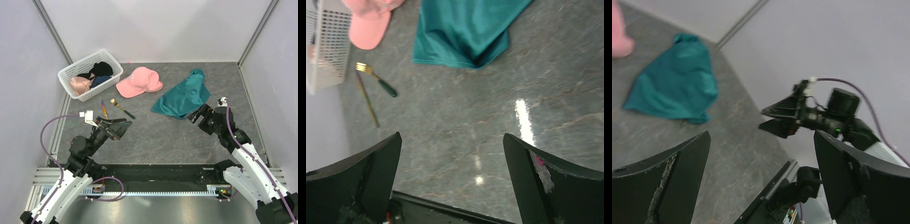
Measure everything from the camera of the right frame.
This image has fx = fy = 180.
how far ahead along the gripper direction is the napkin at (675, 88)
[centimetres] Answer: About 29.2 cm
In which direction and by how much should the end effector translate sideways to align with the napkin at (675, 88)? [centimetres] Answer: Left 24.3 cm
